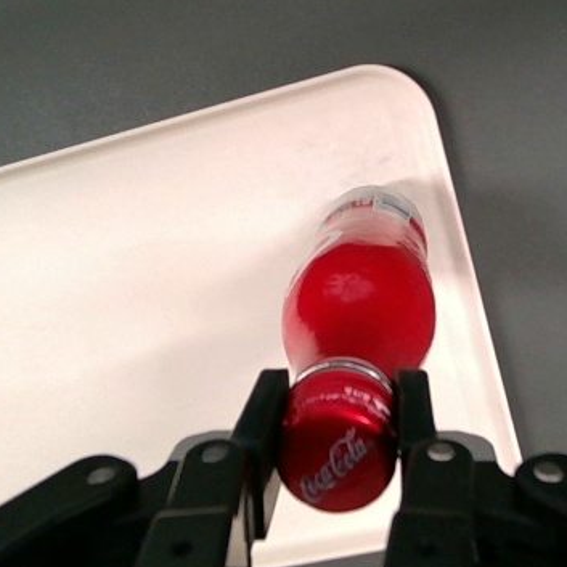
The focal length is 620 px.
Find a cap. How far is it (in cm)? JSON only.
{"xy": [339, 448], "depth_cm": 12.9}
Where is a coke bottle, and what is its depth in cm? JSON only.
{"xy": [357, 325], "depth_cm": 17.3}
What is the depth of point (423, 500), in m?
0.09
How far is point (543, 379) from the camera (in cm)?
33.9
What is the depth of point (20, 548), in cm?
8.7
